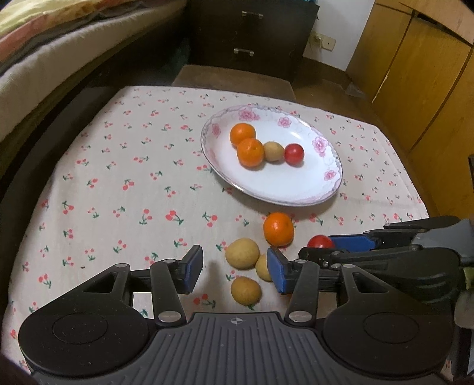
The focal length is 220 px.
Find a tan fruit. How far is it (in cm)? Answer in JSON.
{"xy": [273, 151], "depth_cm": 27.1}
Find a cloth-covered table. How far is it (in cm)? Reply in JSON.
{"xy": [118, 184], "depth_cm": 22.7}
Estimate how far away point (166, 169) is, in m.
0.254
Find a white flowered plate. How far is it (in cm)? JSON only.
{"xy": [267, 189], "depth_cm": 25.9}
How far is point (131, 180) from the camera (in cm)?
23.4
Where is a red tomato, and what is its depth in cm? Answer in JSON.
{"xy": [294, 154], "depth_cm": 27.8}
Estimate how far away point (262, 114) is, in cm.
32.2
